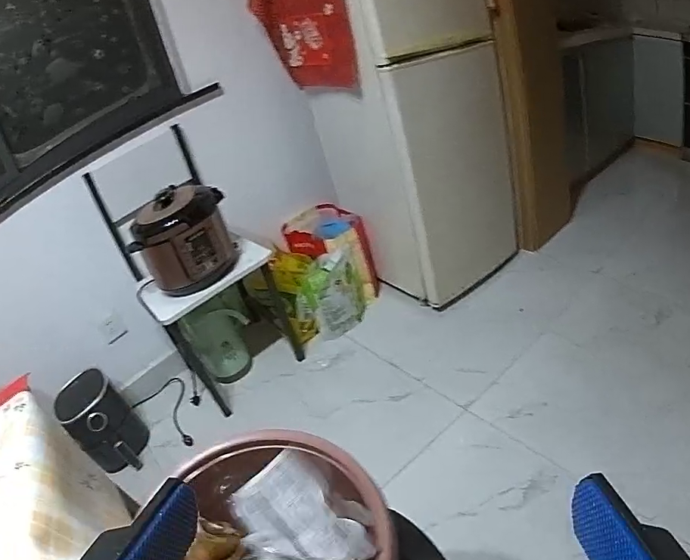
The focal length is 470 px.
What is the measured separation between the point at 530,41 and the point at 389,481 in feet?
4.797

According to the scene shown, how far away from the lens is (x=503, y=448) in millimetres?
1092

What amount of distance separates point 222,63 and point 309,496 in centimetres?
150.2

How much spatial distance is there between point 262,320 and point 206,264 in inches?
18.04

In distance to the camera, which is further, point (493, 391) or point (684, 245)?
point (684, 245)

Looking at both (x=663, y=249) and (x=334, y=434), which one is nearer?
(x=334, y=434)

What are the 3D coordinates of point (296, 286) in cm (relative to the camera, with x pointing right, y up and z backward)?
(-16.3, -1.9, -156.4)

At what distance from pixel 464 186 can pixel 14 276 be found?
1498mm

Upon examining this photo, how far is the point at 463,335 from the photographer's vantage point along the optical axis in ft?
4.856

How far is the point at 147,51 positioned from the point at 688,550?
218.0 centimetres

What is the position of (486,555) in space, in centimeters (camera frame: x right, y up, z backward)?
(31.1, -60.5, -86.9)

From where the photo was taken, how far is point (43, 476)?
0.425m

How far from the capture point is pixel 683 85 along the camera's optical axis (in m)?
1.931

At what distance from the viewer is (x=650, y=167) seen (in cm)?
216.4

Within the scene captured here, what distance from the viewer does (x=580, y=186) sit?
6.950ft

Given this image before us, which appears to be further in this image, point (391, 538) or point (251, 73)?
point (251, 73)

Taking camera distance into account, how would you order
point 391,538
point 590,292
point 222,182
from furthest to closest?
point 222,182 → point 590,292 → point 391,538

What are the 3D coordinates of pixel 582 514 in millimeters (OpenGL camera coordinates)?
(58, -56, -92)

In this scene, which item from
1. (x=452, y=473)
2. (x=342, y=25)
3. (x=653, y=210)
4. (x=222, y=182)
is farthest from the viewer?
(x=653, y=210)

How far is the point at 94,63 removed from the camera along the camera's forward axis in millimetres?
1338

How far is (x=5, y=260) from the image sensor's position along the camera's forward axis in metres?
1.214

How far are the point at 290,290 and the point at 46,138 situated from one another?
1035 mm

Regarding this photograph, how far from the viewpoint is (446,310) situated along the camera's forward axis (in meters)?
1.609
